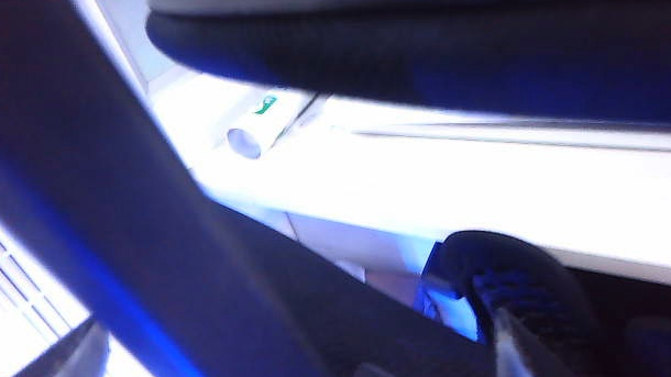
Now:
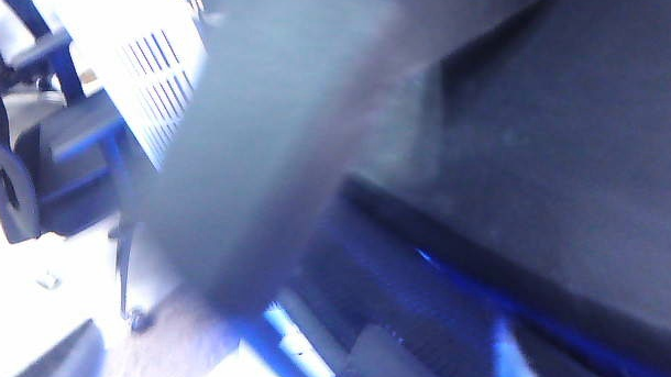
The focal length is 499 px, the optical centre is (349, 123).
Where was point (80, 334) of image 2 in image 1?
on the gripper
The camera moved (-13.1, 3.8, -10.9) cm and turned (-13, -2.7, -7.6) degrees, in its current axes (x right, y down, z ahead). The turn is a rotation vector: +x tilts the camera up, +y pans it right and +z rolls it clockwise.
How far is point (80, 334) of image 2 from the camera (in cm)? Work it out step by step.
In image 1: it moves with the camera, so can't triangulate
Estimated depth ≈ 8.5 cm
